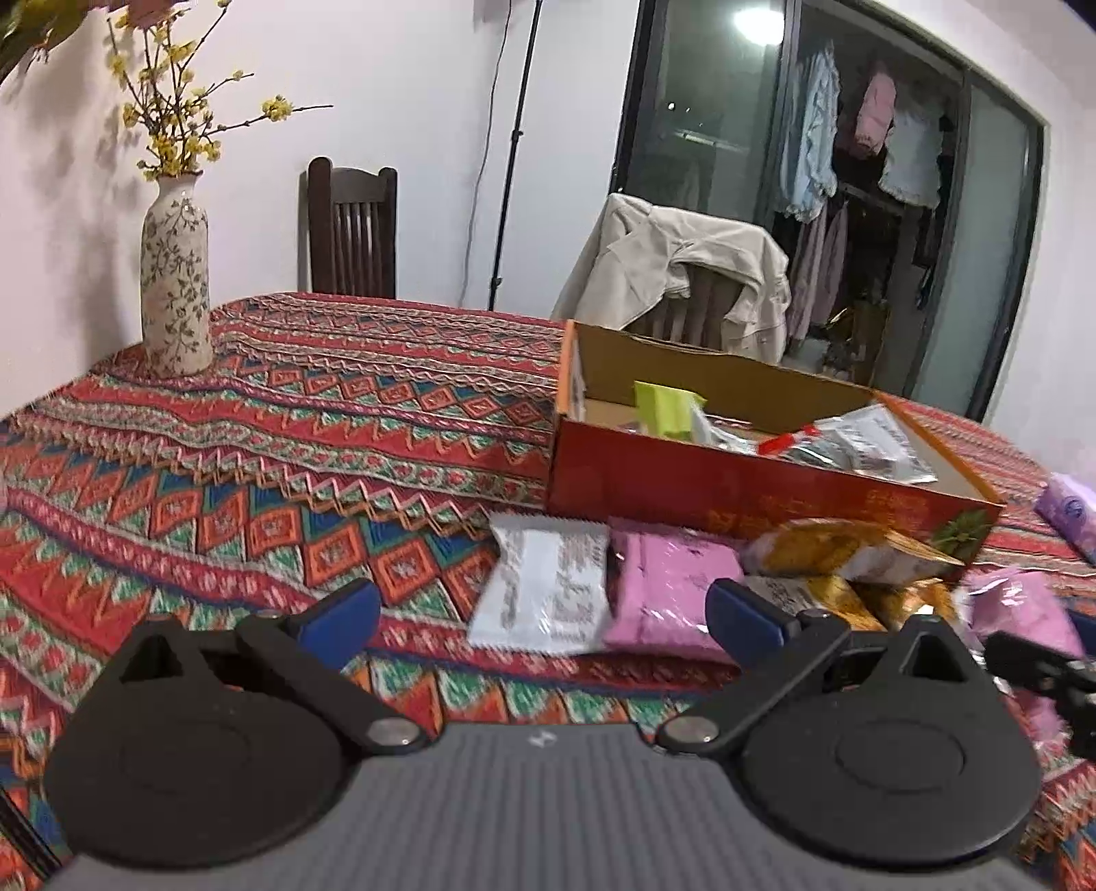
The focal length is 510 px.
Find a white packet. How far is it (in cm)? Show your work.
Location: (542, 601)
Endpoints: (489, 579), (604, 591)
Apparent size = √((604 − 489)² + (591 − 579)²) = 116 px
True size ≈ 5.3 cm
Distance from the camera = focal length × true size ÷ apparent size = 510 × 5.3 ÷ 116 = 23.3 cm
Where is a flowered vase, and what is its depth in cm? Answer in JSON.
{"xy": [177, 227], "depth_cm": 33.2}
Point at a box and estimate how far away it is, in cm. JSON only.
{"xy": [607, 471], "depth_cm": 25.7}
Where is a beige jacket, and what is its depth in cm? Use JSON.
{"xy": [637, 251], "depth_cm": 117.1}
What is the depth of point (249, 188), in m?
0.590
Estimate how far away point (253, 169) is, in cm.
58.1
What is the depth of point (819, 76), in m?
1.825
